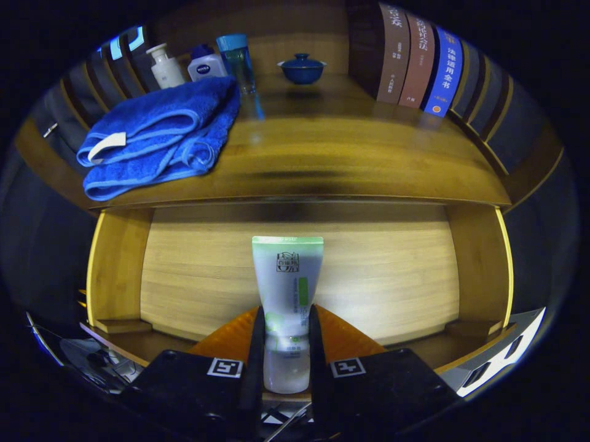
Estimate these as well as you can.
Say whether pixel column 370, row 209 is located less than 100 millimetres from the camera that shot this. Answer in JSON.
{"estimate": false}
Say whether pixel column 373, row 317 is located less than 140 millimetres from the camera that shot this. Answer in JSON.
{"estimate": false}
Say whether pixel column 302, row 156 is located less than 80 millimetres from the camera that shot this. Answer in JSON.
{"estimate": false}
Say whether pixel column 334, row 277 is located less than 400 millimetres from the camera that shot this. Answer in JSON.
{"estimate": true}
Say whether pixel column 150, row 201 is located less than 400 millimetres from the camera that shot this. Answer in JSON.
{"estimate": true}
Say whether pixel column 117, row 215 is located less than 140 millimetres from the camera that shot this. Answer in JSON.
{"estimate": false}
